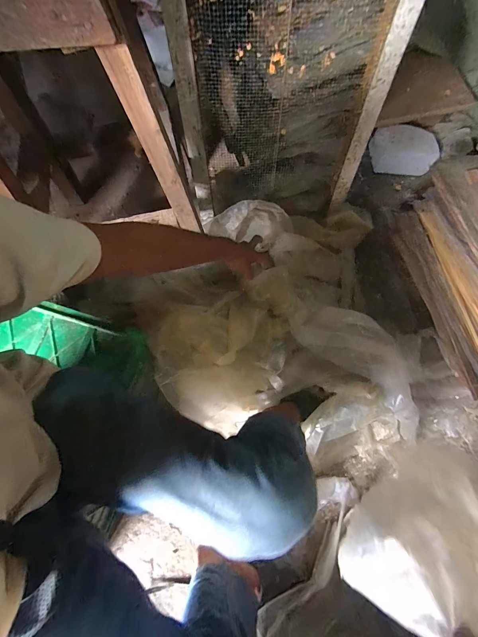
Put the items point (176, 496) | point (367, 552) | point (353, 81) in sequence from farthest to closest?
point (353, 81) → point (367, 552) → point (176, 496)

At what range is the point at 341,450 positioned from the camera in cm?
76.1

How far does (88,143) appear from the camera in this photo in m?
0.80

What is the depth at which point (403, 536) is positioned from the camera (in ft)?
1.46

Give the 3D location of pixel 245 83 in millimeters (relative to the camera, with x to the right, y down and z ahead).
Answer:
(13, -472, 594)

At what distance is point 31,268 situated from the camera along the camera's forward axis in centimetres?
23.3

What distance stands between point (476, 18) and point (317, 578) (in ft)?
5.87

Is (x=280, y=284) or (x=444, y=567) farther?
(x=280, y=284)

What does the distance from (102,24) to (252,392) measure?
2.281 feet

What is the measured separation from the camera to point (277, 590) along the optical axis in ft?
2.11

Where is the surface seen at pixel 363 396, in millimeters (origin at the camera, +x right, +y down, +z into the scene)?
(325, 203, 771)

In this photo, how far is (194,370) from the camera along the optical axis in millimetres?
739

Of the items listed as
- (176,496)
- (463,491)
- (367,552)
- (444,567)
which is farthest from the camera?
(463,491)

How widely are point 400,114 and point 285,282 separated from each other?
2.570 ft

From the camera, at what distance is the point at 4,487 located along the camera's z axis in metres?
0.29

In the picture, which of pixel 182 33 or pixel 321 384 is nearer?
pixel 182 33

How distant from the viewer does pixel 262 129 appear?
2.248 ft

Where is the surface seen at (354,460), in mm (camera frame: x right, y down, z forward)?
(309, 378, 787)

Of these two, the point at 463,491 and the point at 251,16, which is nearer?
the point at 251,16

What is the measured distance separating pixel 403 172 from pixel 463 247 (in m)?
0.53

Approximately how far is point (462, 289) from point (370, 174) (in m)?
0.59

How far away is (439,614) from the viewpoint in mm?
373

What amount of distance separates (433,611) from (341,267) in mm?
726
